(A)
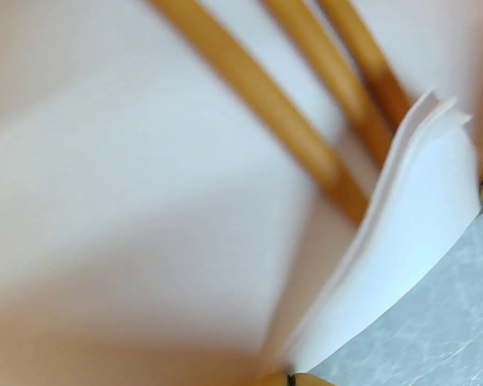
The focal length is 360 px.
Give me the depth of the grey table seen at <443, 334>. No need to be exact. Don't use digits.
Four inches
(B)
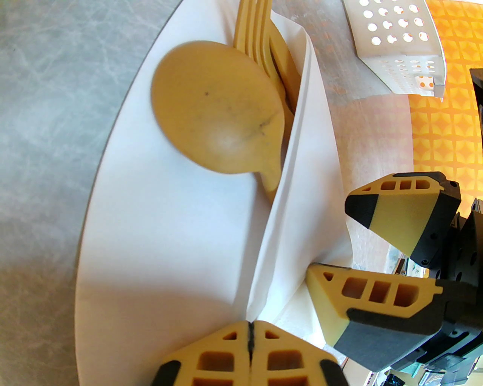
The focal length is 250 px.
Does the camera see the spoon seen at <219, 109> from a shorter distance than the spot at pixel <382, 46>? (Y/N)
Y
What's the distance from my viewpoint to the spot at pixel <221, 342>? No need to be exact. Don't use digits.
Three inches
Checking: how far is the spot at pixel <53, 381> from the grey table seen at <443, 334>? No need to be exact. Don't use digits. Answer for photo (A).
Five inches
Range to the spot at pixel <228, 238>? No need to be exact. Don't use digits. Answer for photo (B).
Three inches
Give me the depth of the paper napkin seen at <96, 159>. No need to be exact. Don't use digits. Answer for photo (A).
Three inches
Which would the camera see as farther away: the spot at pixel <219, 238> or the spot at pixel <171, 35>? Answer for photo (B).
The spot at pixel <219, 238>
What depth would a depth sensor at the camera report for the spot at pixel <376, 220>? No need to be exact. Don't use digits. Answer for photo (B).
Six inches
